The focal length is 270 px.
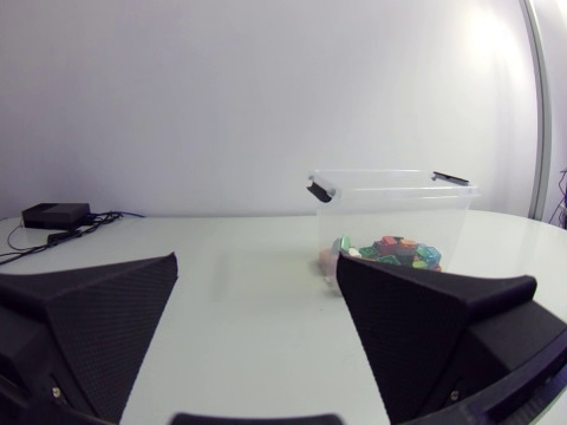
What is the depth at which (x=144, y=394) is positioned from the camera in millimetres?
203

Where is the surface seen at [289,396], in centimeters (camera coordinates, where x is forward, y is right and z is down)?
(23.0, 1.2, 19.0)

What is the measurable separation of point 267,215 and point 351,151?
32.8cm

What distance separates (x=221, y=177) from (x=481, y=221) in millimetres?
880

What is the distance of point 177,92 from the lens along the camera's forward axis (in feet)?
2.23

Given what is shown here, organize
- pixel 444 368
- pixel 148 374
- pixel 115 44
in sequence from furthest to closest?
pixel 115 44 → pixel 148 374 → pixel 444 368

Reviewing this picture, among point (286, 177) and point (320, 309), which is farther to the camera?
point (286, 177)

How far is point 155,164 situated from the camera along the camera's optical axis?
736 millimetres

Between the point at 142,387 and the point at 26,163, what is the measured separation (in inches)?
39.41

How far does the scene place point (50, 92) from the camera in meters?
0.59

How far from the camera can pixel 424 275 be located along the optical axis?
0.07 meters

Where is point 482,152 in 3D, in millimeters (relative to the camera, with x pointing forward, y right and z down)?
(868, 836, -223)

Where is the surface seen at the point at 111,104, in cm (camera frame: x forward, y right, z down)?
(65.6, -52.9, -33.1)

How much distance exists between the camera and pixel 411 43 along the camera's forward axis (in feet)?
2.33

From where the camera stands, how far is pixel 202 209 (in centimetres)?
79.6

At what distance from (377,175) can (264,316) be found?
350 millimetres

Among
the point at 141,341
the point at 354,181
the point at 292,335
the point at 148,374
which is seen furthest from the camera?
the point at 354,181

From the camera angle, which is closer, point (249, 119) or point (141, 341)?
point (141, 341)

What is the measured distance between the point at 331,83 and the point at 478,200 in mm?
802

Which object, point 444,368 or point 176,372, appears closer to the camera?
point 444,368

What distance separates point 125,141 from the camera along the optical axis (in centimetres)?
69.9

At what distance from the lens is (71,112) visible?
636 mm

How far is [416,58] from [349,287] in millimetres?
944
